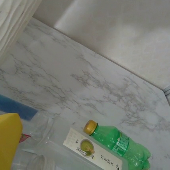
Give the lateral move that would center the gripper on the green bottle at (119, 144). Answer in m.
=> 0.041 to the right
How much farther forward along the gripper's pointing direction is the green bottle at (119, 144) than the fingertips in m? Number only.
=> 0.139
